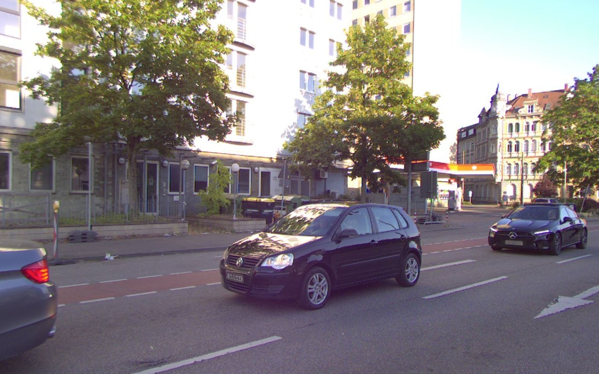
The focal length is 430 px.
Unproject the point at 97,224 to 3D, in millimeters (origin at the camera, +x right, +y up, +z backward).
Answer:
(-6627, -1172, -13652)

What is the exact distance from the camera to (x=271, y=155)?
88.0 ft

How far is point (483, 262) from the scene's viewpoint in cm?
1041

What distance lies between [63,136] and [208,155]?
9.46 m

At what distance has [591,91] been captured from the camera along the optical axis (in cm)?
5097

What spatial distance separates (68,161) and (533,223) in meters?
17.7

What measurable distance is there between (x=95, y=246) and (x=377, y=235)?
8744 millimetres

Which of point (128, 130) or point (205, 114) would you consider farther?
point (205, 114)

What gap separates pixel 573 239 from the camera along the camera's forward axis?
14.9 meters

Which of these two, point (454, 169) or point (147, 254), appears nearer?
point (147, 254)

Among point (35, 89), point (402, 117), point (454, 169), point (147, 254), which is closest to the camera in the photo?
point (147, 254)

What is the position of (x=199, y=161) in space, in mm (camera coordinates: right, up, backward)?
(-5451, 1343, -23082)

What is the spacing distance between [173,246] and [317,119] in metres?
14.9

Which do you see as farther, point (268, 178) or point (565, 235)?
point (268, 178)

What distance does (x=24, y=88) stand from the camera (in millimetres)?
13999

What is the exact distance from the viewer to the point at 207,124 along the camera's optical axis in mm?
15916

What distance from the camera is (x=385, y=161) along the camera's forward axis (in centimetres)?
2674

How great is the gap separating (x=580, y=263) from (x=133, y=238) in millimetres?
12461

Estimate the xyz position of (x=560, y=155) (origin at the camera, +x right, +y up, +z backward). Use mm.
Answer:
(29824, 3465, -51492)

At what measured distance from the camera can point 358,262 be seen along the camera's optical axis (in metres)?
6.56

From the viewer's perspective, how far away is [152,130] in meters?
13.9

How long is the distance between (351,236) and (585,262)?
728 cm

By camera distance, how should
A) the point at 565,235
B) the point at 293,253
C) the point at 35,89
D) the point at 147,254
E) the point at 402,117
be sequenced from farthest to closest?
the point at 402,117
the point at 35,89
the point at 565,235
the point at 147,254
the point at 293,253
